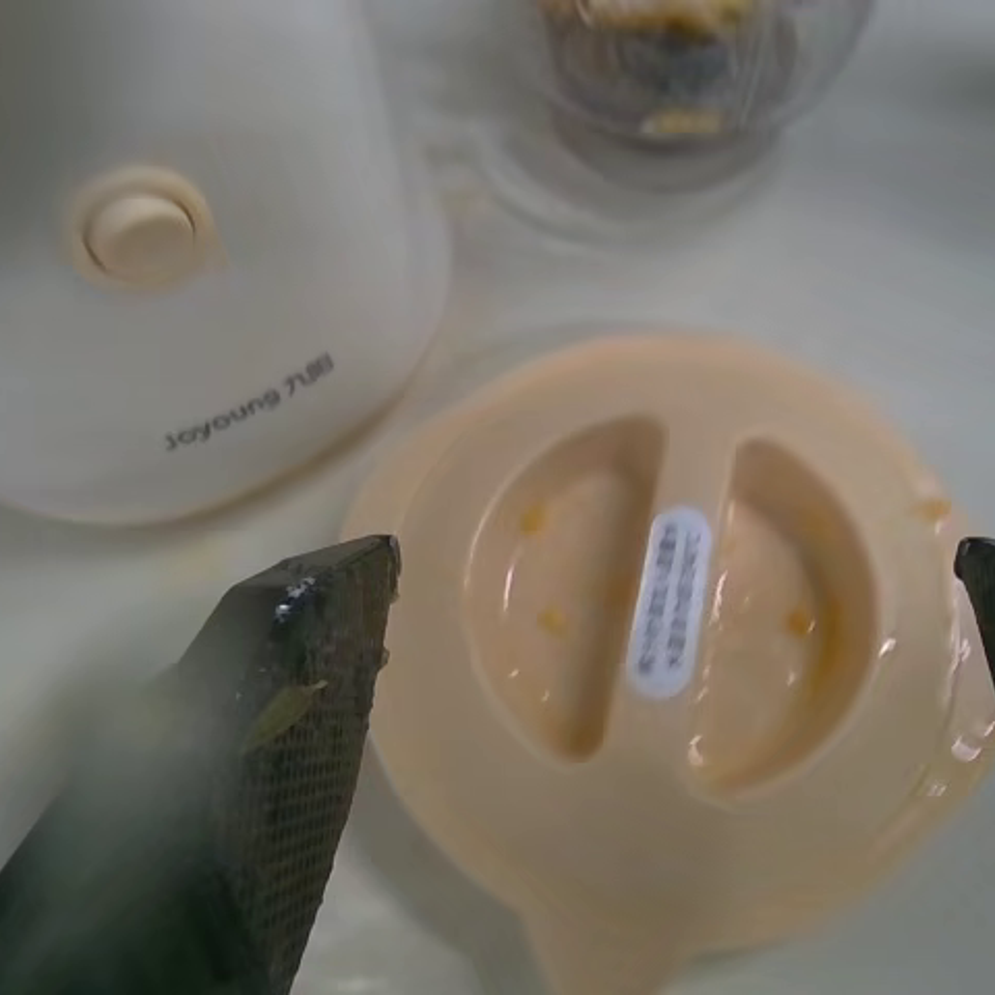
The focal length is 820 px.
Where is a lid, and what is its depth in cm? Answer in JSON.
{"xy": [678, 643], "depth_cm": 14.9}
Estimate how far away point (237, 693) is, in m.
0.061
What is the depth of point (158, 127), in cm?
11.9
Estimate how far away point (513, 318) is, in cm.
21.2
